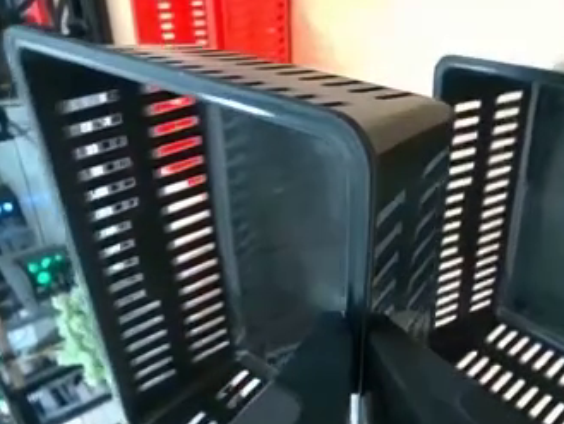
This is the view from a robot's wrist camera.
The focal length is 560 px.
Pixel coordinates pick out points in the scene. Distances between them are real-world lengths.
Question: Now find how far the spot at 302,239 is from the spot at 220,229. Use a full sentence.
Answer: Between the spot at 220,229 and the spot at 302,239, the distance is 38 mm.

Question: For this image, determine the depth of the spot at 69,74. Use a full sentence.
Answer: In camera coordinates, the spot at 69,74 has a depth of 159 mm.

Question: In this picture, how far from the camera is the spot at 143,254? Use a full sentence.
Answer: The spot at 143,254 lies at roughly 188 mm from the camera.

